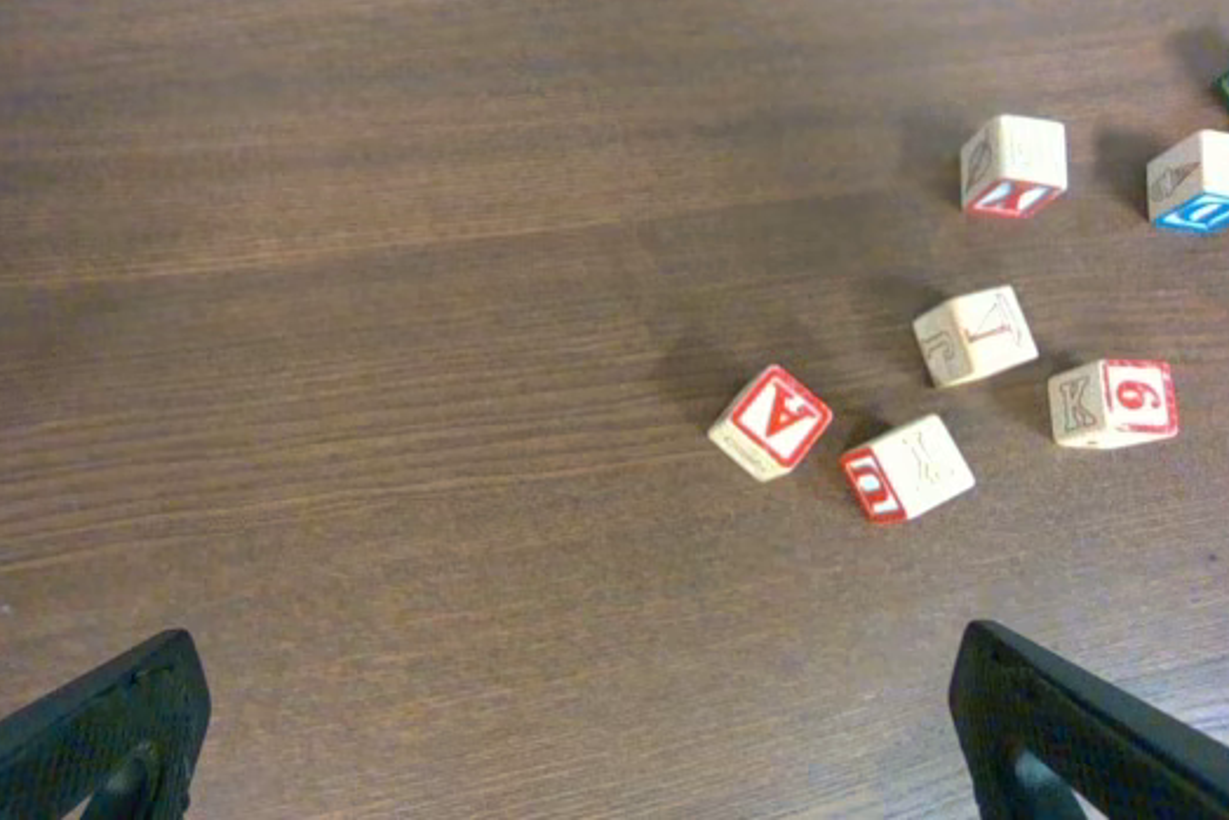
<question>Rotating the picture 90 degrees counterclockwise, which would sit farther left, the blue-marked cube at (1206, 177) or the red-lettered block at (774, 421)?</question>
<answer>The blue-marked cube</answer>
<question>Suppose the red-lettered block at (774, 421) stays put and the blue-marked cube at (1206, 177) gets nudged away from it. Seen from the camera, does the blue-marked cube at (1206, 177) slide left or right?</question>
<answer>Right</answer>
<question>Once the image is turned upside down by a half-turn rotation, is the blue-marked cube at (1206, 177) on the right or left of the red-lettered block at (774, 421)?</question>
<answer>Left</answer>
